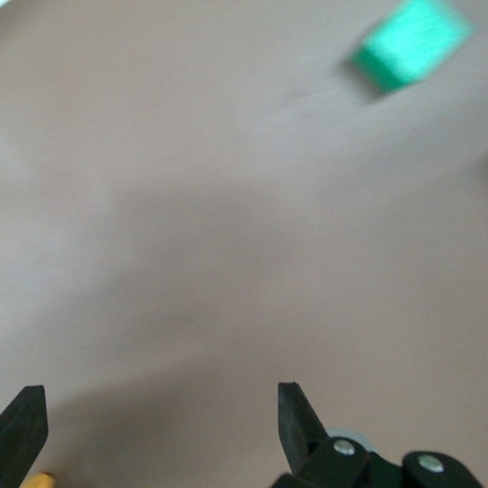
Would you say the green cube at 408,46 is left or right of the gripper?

Right.

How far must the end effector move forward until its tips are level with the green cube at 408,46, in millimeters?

150 mm.

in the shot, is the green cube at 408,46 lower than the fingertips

No.

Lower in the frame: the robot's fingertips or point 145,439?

Point 145,439.

